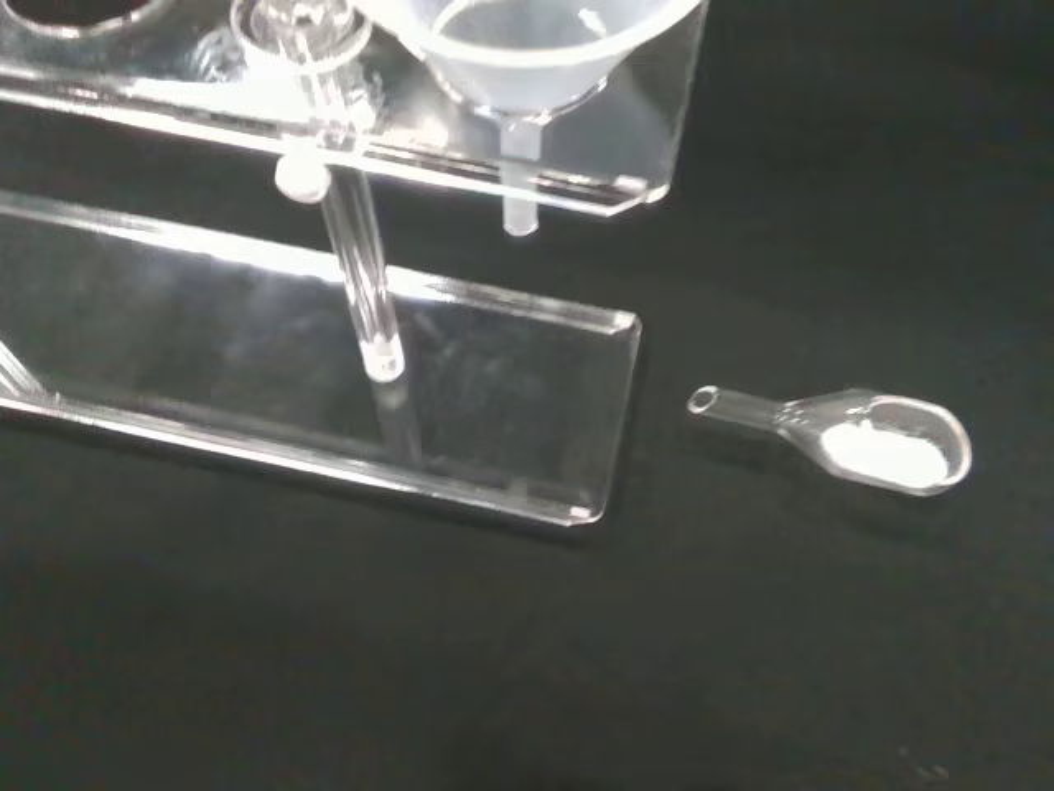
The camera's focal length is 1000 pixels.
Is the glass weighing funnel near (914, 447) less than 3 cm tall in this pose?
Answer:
Yes.
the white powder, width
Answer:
Approximately 1.9 cm.
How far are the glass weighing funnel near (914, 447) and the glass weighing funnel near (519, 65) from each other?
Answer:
Roughly 25.5 cm in a straight line.
